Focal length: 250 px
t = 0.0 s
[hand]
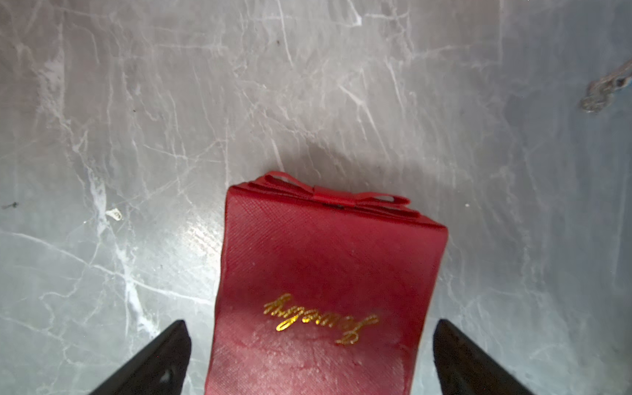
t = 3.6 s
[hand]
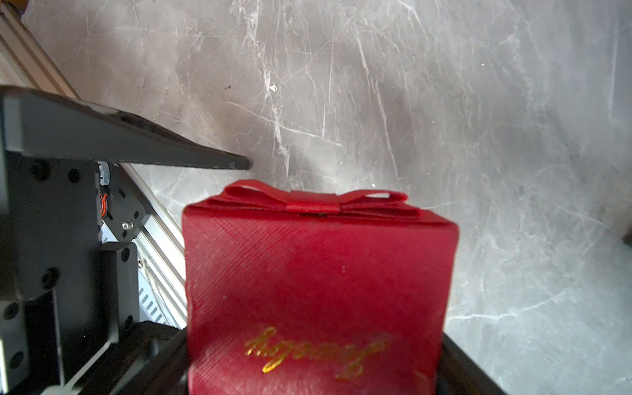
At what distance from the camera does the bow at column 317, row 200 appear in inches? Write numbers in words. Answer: three inches
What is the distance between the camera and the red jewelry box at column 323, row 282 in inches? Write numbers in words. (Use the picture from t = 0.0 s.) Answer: four inches
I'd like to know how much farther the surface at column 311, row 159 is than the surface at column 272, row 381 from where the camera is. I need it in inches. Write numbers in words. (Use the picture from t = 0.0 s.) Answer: one inch
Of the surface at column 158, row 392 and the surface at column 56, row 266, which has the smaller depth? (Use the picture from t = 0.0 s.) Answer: the surface at column 158, row 392
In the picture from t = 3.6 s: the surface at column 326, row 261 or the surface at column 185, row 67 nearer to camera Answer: the surface at column 326, row 261
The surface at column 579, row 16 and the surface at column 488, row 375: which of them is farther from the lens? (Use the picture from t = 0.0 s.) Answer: the surface at column 579, row 16
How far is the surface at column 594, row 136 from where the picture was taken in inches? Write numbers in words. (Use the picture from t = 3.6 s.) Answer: seven inches
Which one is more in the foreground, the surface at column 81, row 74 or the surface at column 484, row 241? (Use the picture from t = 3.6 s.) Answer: the surface at column 484, row 241
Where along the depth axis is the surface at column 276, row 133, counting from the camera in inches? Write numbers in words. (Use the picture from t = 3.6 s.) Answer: ten inches
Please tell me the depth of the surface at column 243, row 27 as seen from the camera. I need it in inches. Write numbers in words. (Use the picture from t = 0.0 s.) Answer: five inches
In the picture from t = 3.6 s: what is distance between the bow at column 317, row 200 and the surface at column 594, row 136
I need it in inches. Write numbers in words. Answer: nine inches
